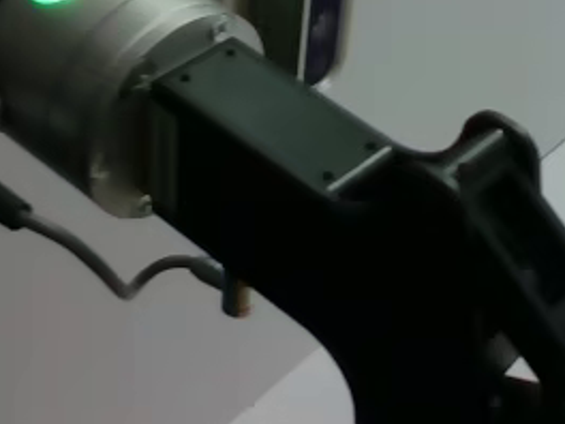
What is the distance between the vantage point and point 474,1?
0.791 metres

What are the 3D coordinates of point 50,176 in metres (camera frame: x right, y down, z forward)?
(-0.121, -0.019, 0.699)

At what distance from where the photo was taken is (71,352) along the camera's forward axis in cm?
75.1

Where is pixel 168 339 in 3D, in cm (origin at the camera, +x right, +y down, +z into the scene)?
(-6.6, 7.4, 78.2)

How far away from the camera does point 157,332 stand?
77.7cm

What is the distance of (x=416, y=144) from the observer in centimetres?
80.7

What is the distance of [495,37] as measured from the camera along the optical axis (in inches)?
31.99

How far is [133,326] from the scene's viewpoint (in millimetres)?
767

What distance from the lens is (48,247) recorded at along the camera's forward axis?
2.352 ft

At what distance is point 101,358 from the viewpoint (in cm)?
76.4

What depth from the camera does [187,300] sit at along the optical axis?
77.9 cm

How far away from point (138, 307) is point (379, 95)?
0.625 feet

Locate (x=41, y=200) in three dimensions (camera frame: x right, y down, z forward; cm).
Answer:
(-12.6, -0.7, 70.3)
